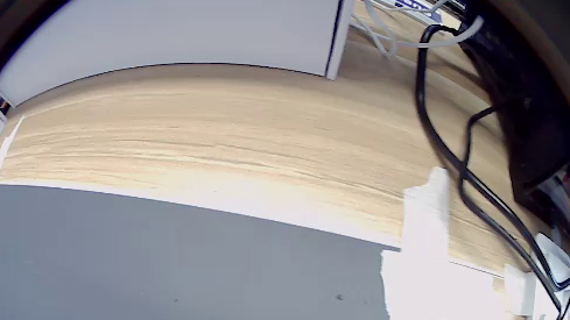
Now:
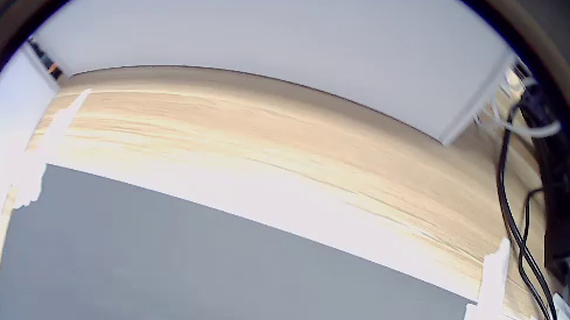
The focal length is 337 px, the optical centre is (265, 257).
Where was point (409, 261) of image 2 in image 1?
[283, 206]
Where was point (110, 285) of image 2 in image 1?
[26, 274]
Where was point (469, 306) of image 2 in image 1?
[386, 253]
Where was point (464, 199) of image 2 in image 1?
[362, 129]
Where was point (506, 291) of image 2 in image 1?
[451, 232]
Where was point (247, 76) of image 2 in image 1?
[128, 70]
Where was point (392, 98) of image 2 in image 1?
[252, 45]
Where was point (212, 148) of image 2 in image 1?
[92, 139]
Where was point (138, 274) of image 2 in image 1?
[41, 260]
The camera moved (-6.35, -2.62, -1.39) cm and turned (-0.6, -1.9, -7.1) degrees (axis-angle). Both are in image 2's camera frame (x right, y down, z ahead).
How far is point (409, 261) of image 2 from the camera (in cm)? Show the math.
Same point in image 1: (283, 206)
Lens distortion: too large to triangulate
Depth by eye ≈ 16.8 cm
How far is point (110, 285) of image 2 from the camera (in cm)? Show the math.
Same point in image 1: (26, 274)
Lens distortion: too large to triangulate
Depth by eye ≈ 17.4 cm
